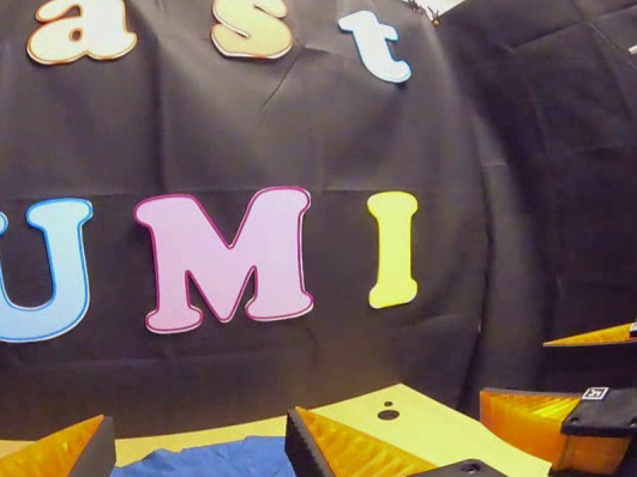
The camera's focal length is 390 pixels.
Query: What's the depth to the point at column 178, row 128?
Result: 63.7 centimeters.
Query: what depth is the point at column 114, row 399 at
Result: 63.2 centimeters.
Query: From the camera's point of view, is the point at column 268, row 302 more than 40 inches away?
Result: No.
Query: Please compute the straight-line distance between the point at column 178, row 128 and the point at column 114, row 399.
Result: 62.7 centimeters.
